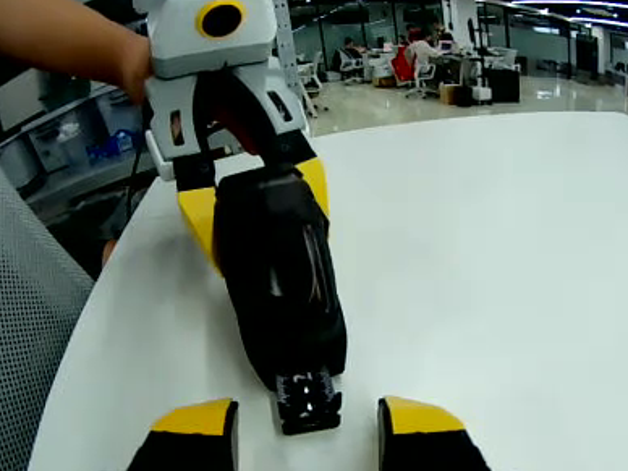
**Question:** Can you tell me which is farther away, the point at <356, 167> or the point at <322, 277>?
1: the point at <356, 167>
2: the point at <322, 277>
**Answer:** 1

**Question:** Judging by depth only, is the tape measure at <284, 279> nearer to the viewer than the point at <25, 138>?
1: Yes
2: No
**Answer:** 1

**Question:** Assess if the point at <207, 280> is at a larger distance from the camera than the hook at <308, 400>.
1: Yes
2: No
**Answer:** 1

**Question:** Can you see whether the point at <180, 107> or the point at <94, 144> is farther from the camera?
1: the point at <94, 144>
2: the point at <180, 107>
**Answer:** 1

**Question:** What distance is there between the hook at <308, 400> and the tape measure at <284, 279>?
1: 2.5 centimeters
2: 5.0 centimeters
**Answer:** 2

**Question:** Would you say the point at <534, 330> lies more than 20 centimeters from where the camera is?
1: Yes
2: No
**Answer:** 2

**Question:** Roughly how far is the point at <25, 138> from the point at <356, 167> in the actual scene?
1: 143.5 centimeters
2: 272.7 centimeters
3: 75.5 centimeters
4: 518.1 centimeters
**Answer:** 1

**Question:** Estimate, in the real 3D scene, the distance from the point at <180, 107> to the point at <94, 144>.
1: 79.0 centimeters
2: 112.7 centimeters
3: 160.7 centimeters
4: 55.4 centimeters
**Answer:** 2

